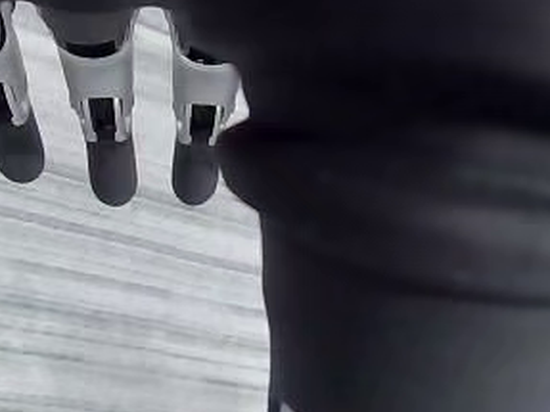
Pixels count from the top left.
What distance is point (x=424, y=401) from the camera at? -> 6.3 centimeters
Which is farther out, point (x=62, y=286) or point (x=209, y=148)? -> point (x=62, y=286)
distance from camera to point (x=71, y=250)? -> 59.1 centimeters
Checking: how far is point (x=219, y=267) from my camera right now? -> 66.9 centimeters
